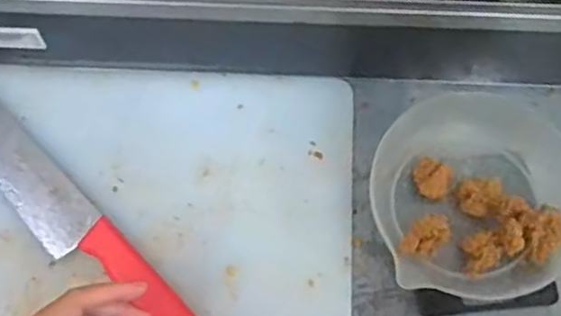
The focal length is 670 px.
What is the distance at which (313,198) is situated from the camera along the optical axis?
0.553 m

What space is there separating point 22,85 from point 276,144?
0.235m

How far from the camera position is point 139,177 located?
0.552 m

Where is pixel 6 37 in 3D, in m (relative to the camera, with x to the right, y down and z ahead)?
(-0.222, -0.098, 0.528)

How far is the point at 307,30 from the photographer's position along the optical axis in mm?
593

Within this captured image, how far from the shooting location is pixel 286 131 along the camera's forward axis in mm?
572

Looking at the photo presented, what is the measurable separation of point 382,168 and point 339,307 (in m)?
0.117

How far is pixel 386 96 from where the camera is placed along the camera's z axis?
1.906ft

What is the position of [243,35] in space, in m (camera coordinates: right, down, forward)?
(-0.033, -0.109, 0.598)

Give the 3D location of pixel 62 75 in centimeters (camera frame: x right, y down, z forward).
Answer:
(-19.6, -7.4, 58.9)

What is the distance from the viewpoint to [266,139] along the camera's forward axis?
0.570m

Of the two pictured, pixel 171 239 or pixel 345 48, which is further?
pixel 345 48

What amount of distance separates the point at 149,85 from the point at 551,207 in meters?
0.340

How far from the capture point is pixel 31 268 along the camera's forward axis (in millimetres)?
515

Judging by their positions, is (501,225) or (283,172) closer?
(501,225)

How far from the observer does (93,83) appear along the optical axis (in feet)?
1.928

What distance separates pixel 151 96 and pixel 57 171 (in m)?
0.105

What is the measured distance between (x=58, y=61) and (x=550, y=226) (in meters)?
0.425

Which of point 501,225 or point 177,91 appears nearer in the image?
point 501,225

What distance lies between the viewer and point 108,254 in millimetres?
517

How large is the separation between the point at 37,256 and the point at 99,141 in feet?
0.360
